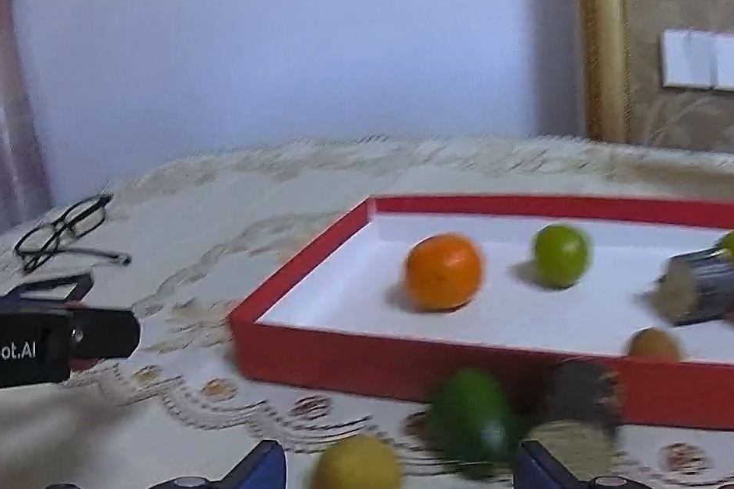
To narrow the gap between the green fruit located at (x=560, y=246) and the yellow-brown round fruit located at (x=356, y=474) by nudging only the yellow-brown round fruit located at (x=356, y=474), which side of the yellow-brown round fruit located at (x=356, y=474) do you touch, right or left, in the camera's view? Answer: Left.
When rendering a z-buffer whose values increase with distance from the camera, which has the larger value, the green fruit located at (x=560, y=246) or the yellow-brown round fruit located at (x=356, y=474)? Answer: The green fruit.
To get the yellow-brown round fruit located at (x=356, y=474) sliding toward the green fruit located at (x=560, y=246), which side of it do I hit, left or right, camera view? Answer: Left.
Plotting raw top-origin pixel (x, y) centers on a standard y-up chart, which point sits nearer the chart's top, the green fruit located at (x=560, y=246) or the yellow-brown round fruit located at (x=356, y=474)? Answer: The yellow-brown round fruit.
